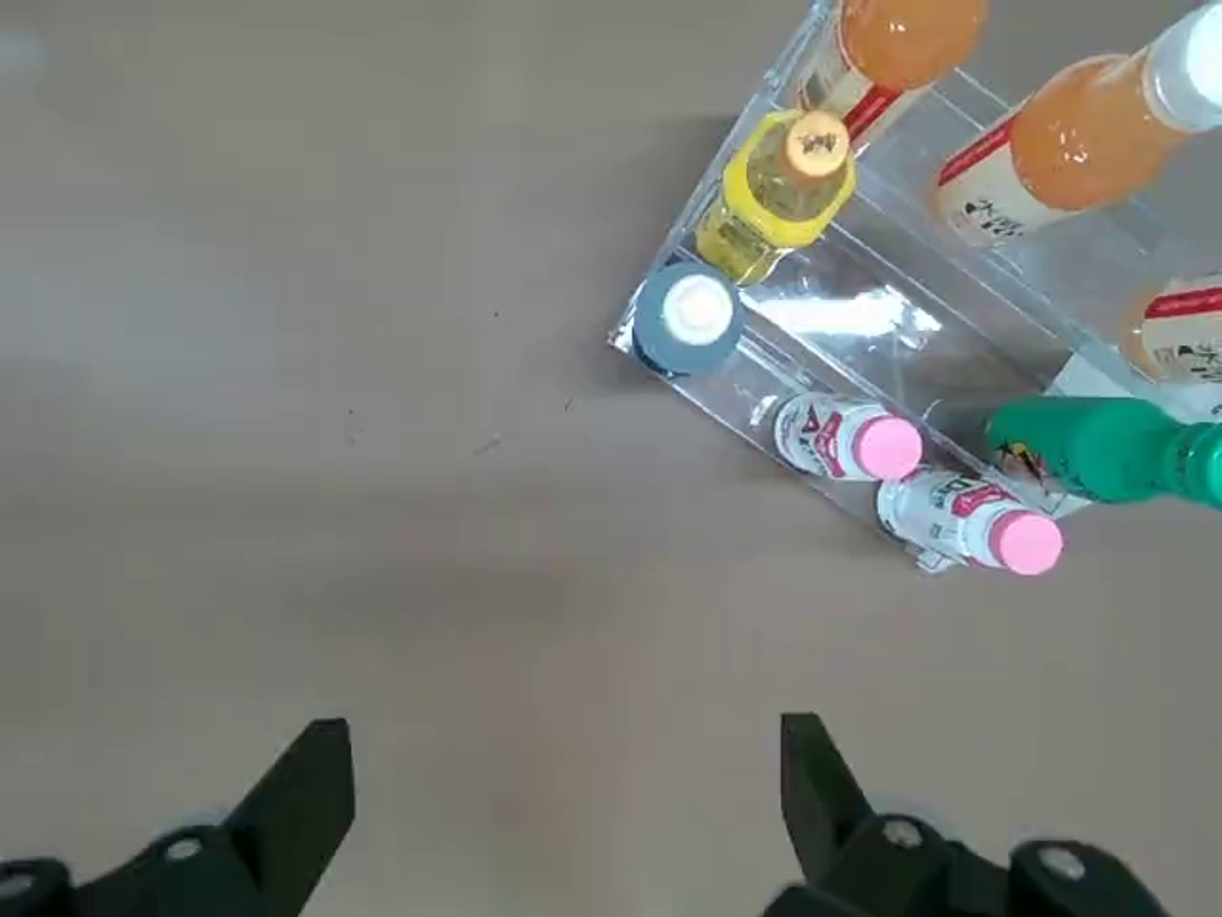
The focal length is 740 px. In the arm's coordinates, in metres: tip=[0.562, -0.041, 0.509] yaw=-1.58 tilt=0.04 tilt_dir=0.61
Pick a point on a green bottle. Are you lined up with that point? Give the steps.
Green bottle: at (1110, 449)
Where the gripper would land: (619, 475)
Gap right in the picture: about 0.288 m
Gap up in the picture: about 0.038 m
Picture right, in the arm's axes = (cos(yaw), sin(yaw)) = (cos(-1.58), sin(-1.58)) = (-0.009, -1.000)
Picture up, in the arm's axes = (-sin(yaw), cos(yaw)) = (1.000, -0.009)
Move = gap right * picture right + gap up * picture up = 0.288 * (-0.009, -1.000) + 0.038 * (1.000, -0.009) = (0.035, -0.288) m
Target = tip + move = (0.562, -0.041) + (0.035, -0.288) = (0.597, -0.329) m
Distance to move = sqrt(0.035^2 + (-0.288)^2) = 0.290 m
Lined up (within 0.02 m)? 0.290 >= 0.02, so no
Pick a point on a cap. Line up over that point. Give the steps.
Cap: at (1024, 539)
Where the gripper would land: (619, 475)
Gap right in the picture: about 0.256 m
Gap up in the picture: about -0.021 m
Picture right, in the arm's axes = (cos(yaw), sin(yaw)) = (cos(-1.58), sin(-1.58)) = (-0.009, -1.000)
Picture up, in the arm's axes = (-sin(yaw), cos(yaw)) = (1.000, -0.009)
Move = gap right * picture right + gap up * picture up = 0.256 * (-0.009, -1.000) + (-0.021) * (1.000, -0.009) = (-0.023, -0.256) m
Target = tip + move = (0.562, -0.041) + (-0.023, -0.256) = (0.539, -0.297) m
Distance to move = sqrt((-0.023)^2 + (-0.256)^2) = 0.257 m
Lined up already (within 0.02 m)? 0.257 >= 0.02, so no
